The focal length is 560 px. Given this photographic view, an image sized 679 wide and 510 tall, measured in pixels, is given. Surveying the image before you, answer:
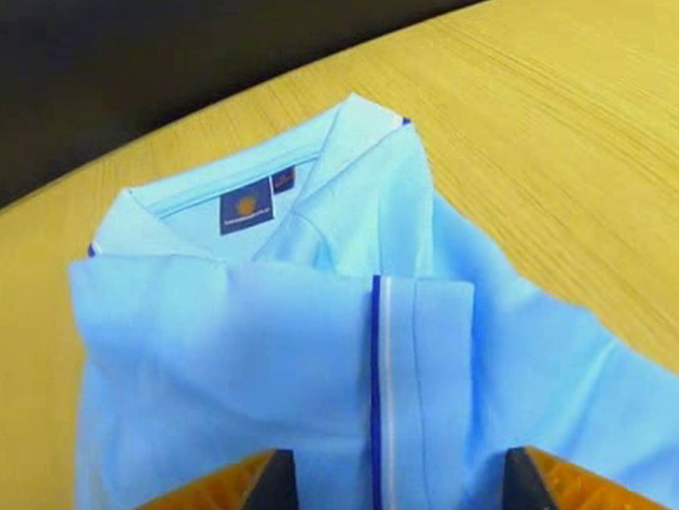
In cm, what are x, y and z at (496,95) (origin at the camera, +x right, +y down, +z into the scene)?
(8.0, -9.2, 26.4)

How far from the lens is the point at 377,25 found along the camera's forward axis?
326 mm

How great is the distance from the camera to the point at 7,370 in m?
0.232

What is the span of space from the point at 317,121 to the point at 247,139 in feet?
0.158

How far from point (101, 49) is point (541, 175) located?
0.817 ft

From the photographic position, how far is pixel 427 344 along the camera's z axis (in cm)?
17.2

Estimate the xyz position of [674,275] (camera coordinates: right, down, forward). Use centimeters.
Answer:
(11.6, 1.0, 16.7)

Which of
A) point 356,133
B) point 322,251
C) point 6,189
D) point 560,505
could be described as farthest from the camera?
point 6,189

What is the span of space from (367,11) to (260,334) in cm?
23.9

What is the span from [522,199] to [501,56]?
129 mm

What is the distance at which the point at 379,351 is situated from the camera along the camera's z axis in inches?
6.89

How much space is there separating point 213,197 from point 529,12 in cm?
24.2

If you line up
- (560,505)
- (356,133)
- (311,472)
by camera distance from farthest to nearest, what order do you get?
(356,133) → (311,472) → (560,505)

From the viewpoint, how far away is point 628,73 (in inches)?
9.86

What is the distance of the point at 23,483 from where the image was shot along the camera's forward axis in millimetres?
186

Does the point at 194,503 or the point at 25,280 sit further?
the point at 25,280

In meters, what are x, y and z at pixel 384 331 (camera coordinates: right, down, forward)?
(0.014, 0.028, 0.179)

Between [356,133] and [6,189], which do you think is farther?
[6,189]

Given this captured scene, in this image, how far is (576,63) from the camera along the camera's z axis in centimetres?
26.6

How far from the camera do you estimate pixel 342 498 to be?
0.495 ft

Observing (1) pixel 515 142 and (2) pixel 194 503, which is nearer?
(2) pixel 194 503

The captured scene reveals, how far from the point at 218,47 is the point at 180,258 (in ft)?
0.503

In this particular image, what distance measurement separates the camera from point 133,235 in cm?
27.3
